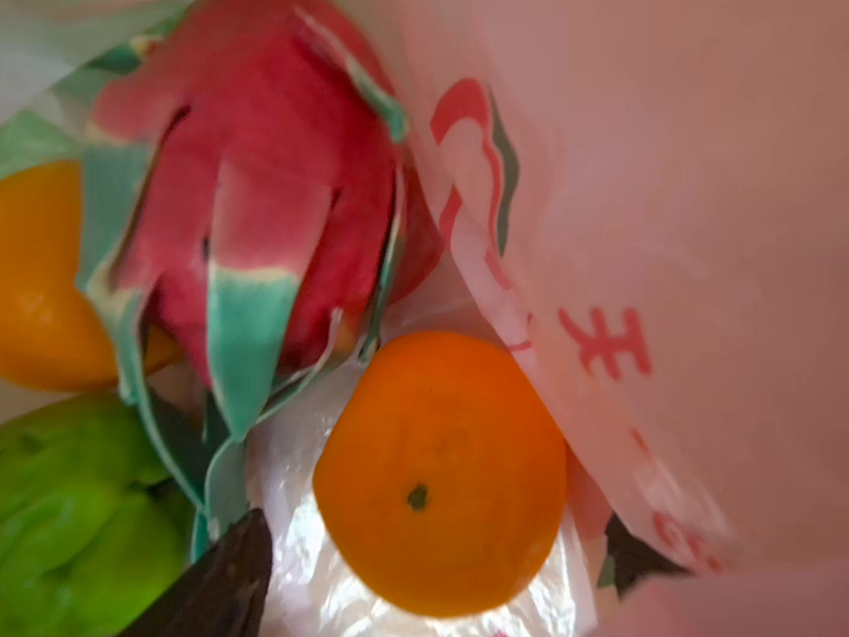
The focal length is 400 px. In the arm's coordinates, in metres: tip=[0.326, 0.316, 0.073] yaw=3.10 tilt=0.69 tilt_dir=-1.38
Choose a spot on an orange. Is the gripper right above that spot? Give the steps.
Orange: at (442, 472)
Spot straight below the gripper: (443, 516)
Offset right in the picture ≈ 0.000 m
Offset up in the picture ≈ 0.010 m
Picture right, in the arm's axes = (cos(yaw), sin(yaw)) = (cos(3.10), sin(3.10)) = (-0.999, 0.042)
Picture up, in the arm's axes = (-sin(yaw), cos(yaw)) = (-0.042, -0.999)
Move = offset right * picture right + offset up * picture up = 0.000 * (-0.999, 0.042) + 0.010 * (-0.042, -0.999) = (0.000, -0.010) m
Target = tip + move = (0.326, 0.316) + (0.000, -0.010) = (0.326, 0.306) m
Distance to move = sqrt(0.000^2 + (-0.010)^2) = 0.010 m
Lined up (within 0.02 m)? 0.010 < 0.02, so yes
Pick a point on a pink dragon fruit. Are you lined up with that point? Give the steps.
Pink dragon fruit: at (269, 192)
Spot straight below the gripper: (443, 516)
Offset right in the picture ≈ -0.034 m
Offset up in the picture ≈ 0.073 m
Picture right, in the arm's axes = (cos(yaw), sin(yaw)) = (cos(3.10), sin(3.10)) = (-0.999, 0.042)
Picture up, in the arm's axes = (-sin(yaw), cos(yaw)) = (-0.042, -0.999)
Move = offset right * picture right + offset up * picture up = -0.034 * (-0.999, 0.042) + 0.073 * (-0.042, -0.999) = (0.031, -0.074) m
Target = tip + move = (0.326, 0.316) + (0.031, -0.074) = (0.357, 0.242) m
Distance to move = sqrt(0.031^2 + (-0.074)^2) = 0.080 m
Lined up (within 0.02 m)? 0.080 >= 0.02, so no
